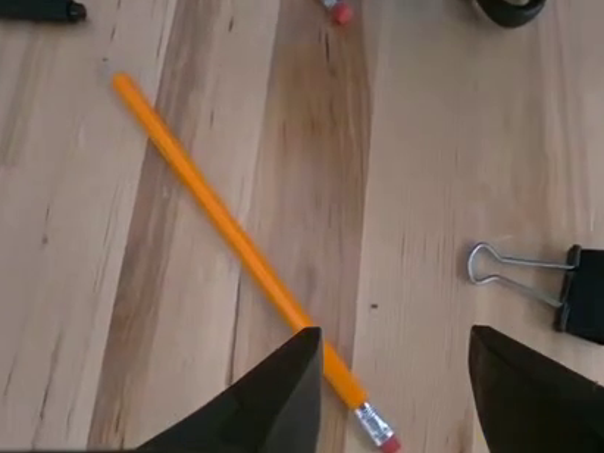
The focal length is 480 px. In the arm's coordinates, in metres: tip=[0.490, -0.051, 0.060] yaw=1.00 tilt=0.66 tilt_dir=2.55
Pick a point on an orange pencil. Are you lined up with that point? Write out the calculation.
Orange pencil: pixel (340, 377)
Where the gripper would land if lowered straight down: (384, 365)
Error right in the image ≈ -0.015 m
Error up in the image ≈ -0.004 m
Image right, in the arm's axes = (cos(yaw), sin(yaw)) = (cos(1.00), sin(1.00)) = (0.540, 0.841)
Image up, in the arm's axes = (-sin(yaw), cos(yaw)) = (-0.841, 0.540)
Move = error right × image right + error up × image up = -0.015 × (0.540, 0.841) + (-0.004) × (-0.841, 0.540) = (-0.005, -0.015) m
Target = tip + move = (0.490, -0.051) + (-0.005, -0.015) = (0.485, -0.066) m
Length of the move = √((-0.005)² + (-0.015)²) = 0.016 m
Lined up (within 0.02 m)? 0.016 < 0.02, so yes
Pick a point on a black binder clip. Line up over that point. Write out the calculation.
Black binder clip: pixel (588, 306)
Where the gripper would land if lowered straight down: (384, 365)
Error right in the image ≈ 0.072 m
Error up in the image ≈ 0.020 m
Image right, in the arm's axes = (cos(yaw), sin(yaw)) = (cos(1.00), sin(1.00)) = (0.540, 0.841)
Image up, in the arm's axes = (-sin(yaw), cos(yaw)) = (-0.841, 0.540)
Move = error right × image right + error up × image up = 0.072 × (0.540, 0.841) + 0.020 × (-0.841, 0.540) = (0.022, 0.071) m
Target = tip + move = (0.490, -0.051) + (0.022, 0.071) = (0.512, 0.020) m
Length of the move = √(0.022² + 0.071²) = 0.074 m
Lined up before the move (within 0.02 m)? 0.074 ≥ 0.02, so no
